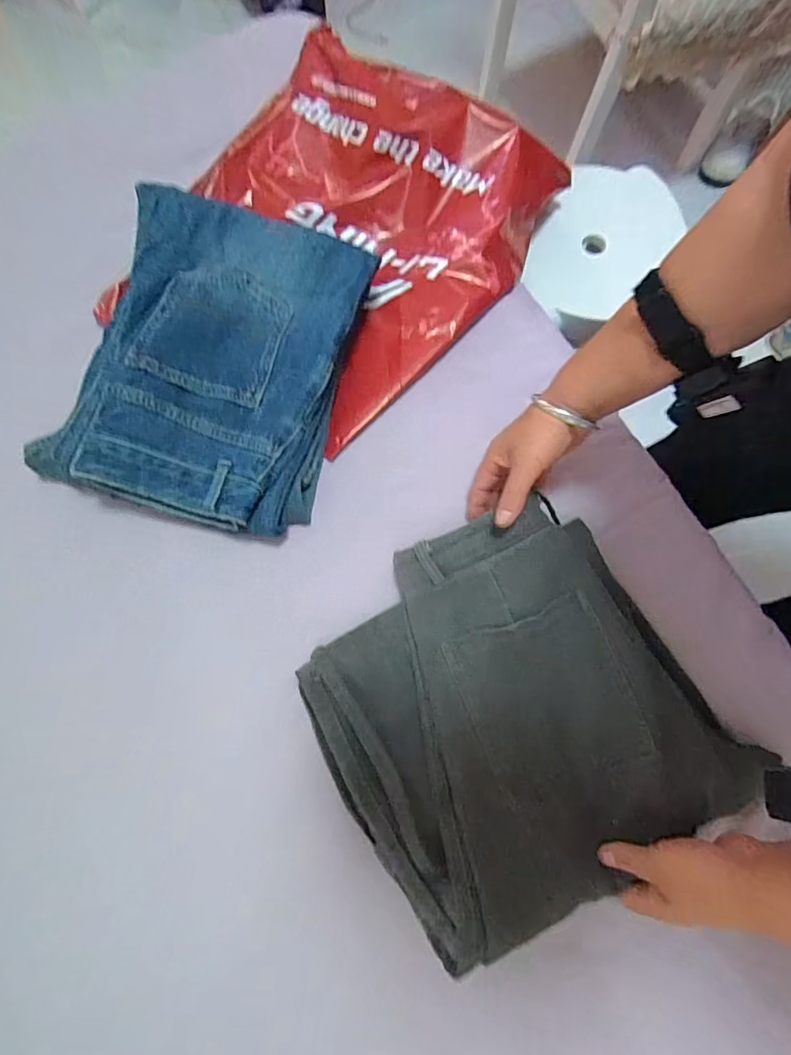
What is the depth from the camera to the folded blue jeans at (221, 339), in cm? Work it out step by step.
Opposite edges: (248, 210), (159, 513)
Physical span across the view ~ 32.8 cm
Span in the image = sqrt((248 - 159)**2 + (513 - 210)**2) = 316 px
Focal length ~ 500 px
Distance = focal length * physical span / span in the image = 500 * 32.8 / 316 = 51.9 cm
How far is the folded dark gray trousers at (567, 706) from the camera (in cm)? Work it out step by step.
Opposite edges: (409, 547), (621, 890)
Physical span across the view ~ 36.4 cm
Span in the image = sqrt((621 - 409)**2 + (890 - 547)**2) = 403 px
Distance = focal length * physical span / span in the image = 500 * 36.4 / 403 = 45.2 cm
